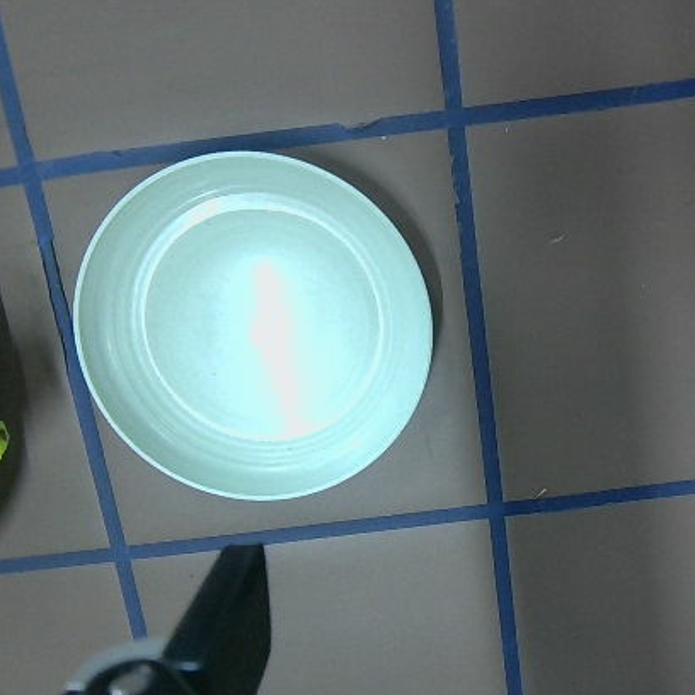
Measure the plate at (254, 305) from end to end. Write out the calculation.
Actual span ≈ 19.6 cm
Opposite edges: (82, 269), (423, 383)
Apparent span = √((423 - 82)² + (383 - 269)²) = 360 px
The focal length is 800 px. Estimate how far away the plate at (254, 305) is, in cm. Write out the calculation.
Depth = focal length · actual span / apparent span = 800 · 19.6 / 360 = 43.6 cm
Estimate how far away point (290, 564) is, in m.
0.506
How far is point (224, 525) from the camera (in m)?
0.498
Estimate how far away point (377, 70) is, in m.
0.430
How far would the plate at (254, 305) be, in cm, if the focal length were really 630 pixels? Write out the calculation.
Depth = focal length · actual span / apparent span = 630 · 19.6 / 360 = 34.3 cm
